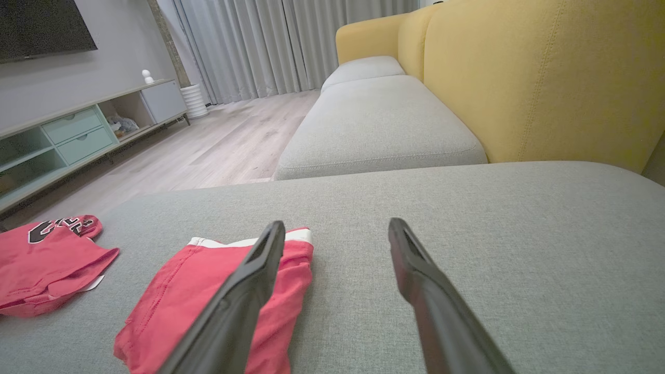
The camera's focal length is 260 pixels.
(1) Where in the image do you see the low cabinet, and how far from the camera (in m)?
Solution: (78, 129), 1.80 meters
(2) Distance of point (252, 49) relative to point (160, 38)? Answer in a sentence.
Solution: The estimated distance from point (252, 49) to point (160, 38) is 1.08 meters.
